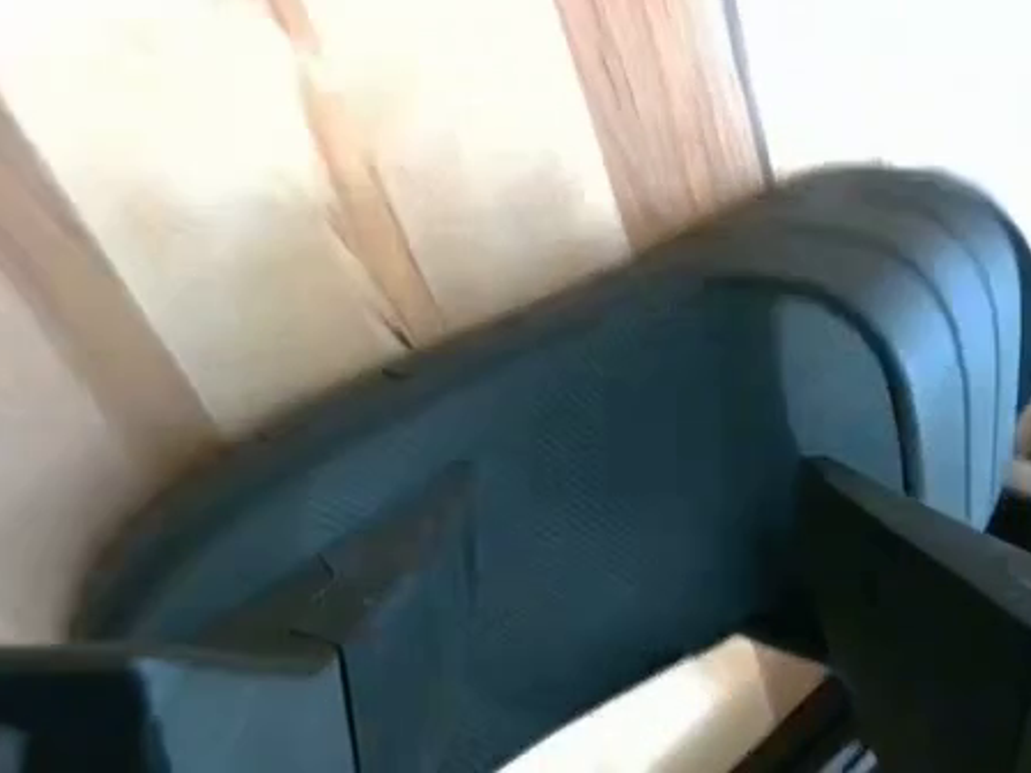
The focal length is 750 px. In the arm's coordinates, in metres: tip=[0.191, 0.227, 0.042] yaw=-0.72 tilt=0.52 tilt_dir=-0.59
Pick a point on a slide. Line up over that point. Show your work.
Slide: pixel (590, 475)
Where the gripper would land: (571, 430)
Offset right in the image ≈ 0.003 m
Offset up in the image ≈ -0.008 m
Image right, in the arm's axes = (cos(yaw), sin(yaw)) = (cos(-0.72), sin(-0.72)) = (0.752, -0.659)
Image up, in the arm's axes = (-sin(yaw), cos(yaw)) = (0.659, 0.752)
Move = offset right · image right + offset up · image up = 0.003 · (0.752, -0.659) + (-0.008) · (0.659, 0.752) = (-0.003, -0.008) m
New position = tip + move = (0.191, 0.227) + (-0.003, -0.008) = (0.188, 0.219) m
Length of the move = √((-0.003)² + (-0.008)²) = 0.009 m
Lined up to begin with (within 0.02 m)? 0.009 < 0.02, so yes
